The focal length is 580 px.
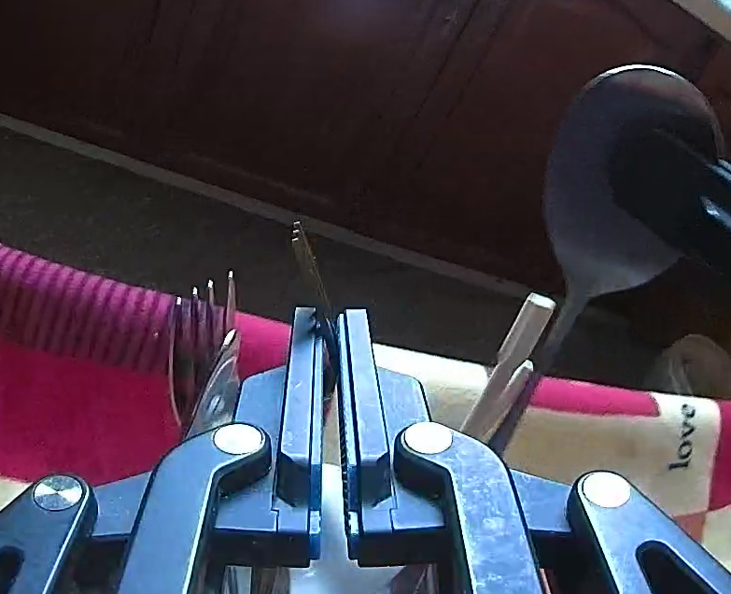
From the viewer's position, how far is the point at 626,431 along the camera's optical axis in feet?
1.238

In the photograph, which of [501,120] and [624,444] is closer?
[624,444]

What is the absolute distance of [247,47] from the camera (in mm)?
844

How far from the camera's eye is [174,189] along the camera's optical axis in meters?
1.075

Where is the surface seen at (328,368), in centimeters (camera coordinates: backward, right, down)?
(-11.1, -0.7, 1.4)

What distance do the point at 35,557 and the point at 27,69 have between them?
1078 millimetres

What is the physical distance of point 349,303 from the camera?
1.089m

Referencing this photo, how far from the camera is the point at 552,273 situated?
1233mm

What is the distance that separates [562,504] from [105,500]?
6.6 centimetres

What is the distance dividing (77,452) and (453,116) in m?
0.835

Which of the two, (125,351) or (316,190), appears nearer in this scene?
(125,351)

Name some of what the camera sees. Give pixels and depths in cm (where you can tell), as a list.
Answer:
- silver fork (208,329)
- metal spoon (617,198): 11.3 cm

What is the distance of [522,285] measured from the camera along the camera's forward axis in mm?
1258

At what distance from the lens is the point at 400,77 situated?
0.885m

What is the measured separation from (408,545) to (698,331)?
148.1 centimetres

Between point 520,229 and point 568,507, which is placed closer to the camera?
point 568,507

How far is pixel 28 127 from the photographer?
3.147 feet

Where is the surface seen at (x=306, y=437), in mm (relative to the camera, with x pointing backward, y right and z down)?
(-86, -9, 22)
